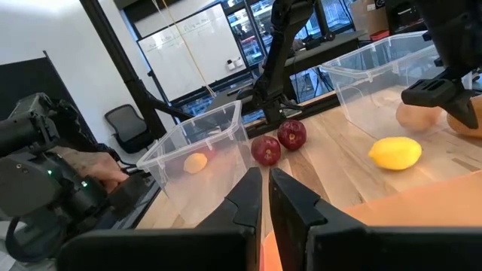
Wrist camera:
[INFO] width (the red apple @ column 291, row 131): 7 centimetres
